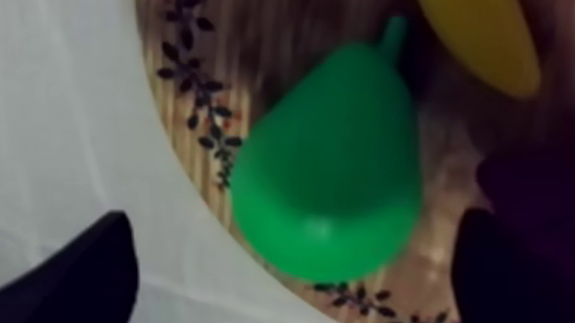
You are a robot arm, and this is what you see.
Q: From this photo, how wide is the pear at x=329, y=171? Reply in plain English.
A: Side to side, the width of the pear at x=329, y=171 is about 6.3 cm.
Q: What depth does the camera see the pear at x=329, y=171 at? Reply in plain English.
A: From the lens, the pear at x=329, y=171 is about 17.3 cm away.
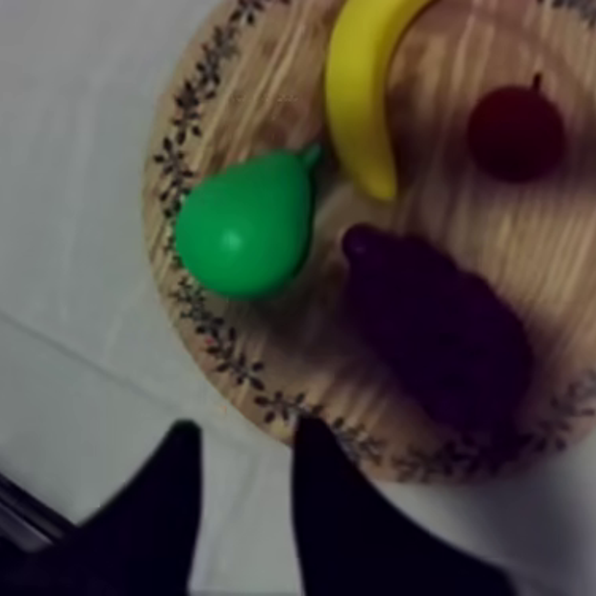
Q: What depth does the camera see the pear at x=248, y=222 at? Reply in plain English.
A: From the lens, the pear at x=248, y=222 is about 29.1 cm away.
